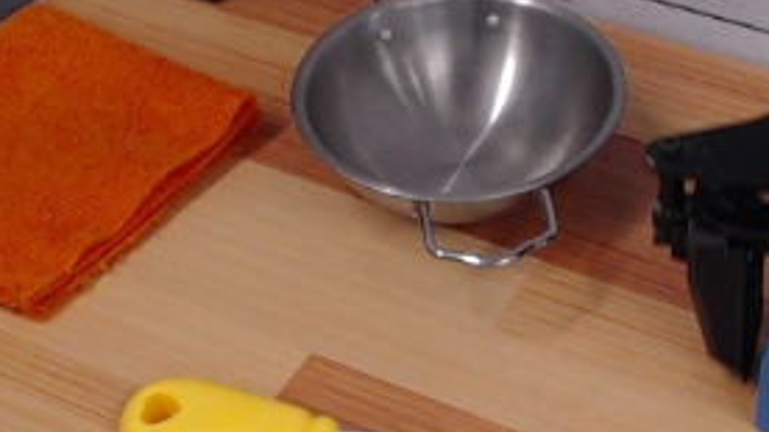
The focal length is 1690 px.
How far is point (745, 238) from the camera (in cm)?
41.8
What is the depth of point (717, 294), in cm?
42.7
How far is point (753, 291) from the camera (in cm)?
44.4
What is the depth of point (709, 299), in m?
0.430
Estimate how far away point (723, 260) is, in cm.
41.9
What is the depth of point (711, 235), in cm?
41.6
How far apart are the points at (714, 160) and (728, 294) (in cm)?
3.6
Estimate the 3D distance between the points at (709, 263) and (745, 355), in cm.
3.5
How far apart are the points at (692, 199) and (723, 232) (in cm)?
1.8
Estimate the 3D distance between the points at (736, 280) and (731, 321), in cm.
1.6
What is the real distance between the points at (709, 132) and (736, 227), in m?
0.025
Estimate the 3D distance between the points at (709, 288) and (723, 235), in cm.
1.7
